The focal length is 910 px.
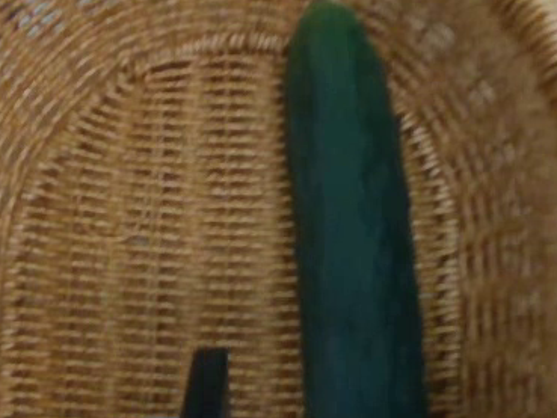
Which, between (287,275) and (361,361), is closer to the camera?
(361,361)

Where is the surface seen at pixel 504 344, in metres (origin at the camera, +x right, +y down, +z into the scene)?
(0.072, 0.043, 0.290)

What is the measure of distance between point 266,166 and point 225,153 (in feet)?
0.053

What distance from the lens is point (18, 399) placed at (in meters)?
0.331

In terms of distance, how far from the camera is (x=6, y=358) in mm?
334

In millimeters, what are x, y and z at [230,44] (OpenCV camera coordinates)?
(-18, -60, 341)

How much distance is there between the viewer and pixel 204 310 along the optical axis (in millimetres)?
326

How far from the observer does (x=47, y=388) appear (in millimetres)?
331

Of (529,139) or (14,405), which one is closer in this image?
(529,139)

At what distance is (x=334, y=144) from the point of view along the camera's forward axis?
0.288 metres

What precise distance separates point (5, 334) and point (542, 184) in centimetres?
19.8

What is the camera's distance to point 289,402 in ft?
1.029

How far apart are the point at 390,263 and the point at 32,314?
0.141m

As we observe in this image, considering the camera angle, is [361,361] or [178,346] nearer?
[361,361]

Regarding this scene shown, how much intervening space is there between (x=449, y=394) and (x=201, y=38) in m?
0.157

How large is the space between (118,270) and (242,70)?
8.7cm

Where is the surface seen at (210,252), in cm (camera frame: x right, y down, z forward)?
(-2.5, 1.6, 33.1)

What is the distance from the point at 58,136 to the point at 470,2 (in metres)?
0.160

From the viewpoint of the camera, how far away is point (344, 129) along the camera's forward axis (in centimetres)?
28.9

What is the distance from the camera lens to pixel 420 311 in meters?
0.279

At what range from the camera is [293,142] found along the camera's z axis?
0.302m
